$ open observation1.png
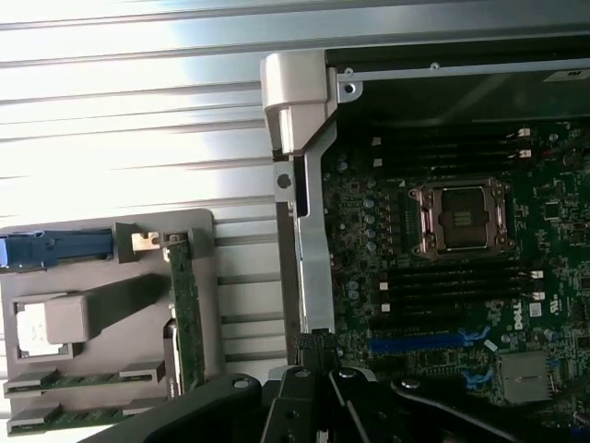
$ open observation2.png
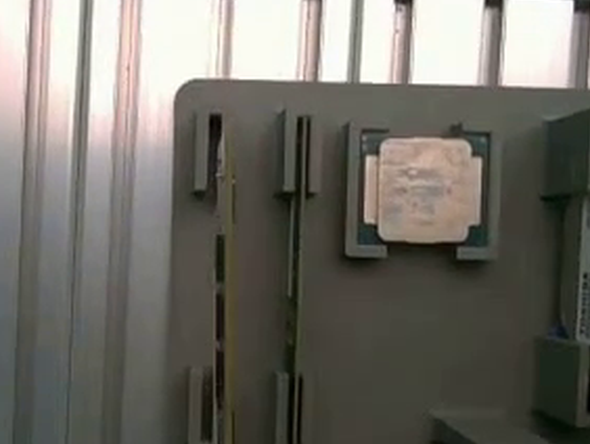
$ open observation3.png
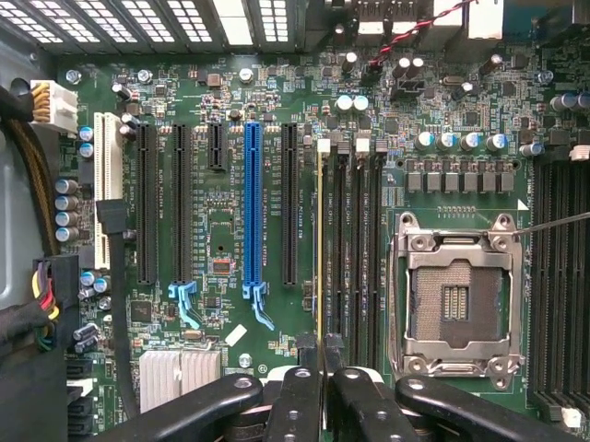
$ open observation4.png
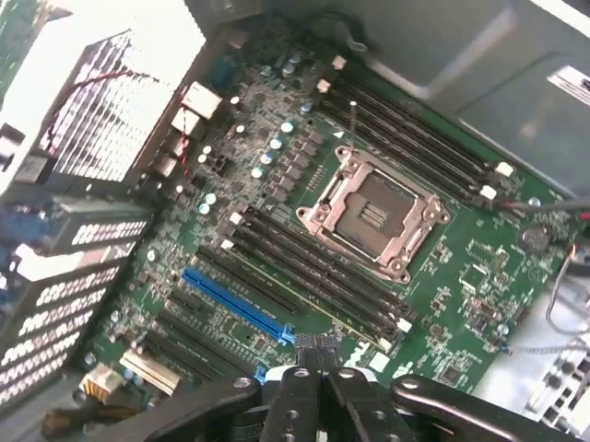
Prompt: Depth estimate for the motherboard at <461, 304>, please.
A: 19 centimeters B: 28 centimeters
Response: B

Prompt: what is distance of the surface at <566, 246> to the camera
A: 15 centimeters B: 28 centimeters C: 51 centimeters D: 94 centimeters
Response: B

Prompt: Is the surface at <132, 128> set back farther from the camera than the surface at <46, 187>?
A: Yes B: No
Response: A

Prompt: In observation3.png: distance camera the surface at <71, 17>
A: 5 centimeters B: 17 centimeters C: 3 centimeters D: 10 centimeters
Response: B

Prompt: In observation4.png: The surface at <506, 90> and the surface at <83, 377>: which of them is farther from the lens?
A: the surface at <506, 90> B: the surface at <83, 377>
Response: B

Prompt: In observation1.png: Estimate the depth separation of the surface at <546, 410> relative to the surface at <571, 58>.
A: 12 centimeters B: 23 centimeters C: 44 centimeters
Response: A

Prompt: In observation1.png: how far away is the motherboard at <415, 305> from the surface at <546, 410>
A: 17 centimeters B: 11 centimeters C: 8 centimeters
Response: A

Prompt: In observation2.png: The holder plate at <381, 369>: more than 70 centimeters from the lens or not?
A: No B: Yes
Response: A

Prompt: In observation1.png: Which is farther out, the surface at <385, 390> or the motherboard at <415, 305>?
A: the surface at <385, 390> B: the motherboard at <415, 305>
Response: B

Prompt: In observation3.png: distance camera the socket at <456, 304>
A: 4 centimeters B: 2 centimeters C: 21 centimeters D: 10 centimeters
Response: C

